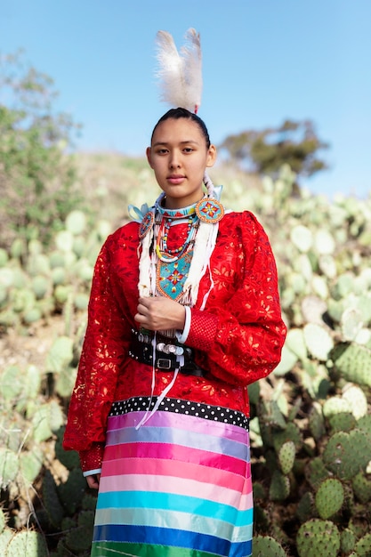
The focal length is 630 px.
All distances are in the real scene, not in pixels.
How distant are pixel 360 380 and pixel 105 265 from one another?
1.83 metres

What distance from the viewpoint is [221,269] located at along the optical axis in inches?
60.5

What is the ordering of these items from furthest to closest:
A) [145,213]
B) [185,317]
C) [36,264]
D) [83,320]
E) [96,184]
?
[96,184]
[36,264]
[83,320]
[145,213]
[185,317]

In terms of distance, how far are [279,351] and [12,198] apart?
220 inches

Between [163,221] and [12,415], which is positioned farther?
[12,415]

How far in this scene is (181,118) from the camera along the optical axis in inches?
62.4

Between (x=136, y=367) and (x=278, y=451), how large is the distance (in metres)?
1.39

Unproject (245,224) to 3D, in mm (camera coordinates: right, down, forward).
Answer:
(150, -135, 1572)

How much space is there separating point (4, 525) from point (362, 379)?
1.78 metres

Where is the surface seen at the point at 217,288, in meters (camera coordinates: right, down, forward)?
(0.08, 0.02, 1.53)

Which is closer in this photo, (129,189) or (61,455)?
(61,455)

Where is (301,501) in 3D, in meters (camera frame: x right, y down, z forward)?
(0.48, 0.92, 2.58)

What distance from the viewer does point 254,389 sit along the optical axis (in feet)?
9.46

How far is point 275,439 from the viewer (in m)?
2.80

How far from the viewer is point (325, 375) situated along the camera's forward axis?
3969 millimetres

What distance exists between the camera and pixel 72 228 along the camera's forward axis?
5.83m

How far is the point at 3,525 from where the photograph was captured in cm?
221

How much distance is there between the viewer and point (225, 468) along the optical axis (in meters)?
1.45

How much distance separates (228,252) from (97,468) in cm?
66

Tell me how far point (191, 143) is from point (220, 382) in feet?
1.95

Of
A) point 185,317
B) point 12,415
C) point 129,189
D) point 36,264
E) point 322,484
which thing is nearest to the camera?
point 185,317

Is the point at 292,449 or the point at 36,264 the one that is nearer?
the point at 292,449

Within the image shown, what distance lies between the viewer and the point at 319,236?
549 cm
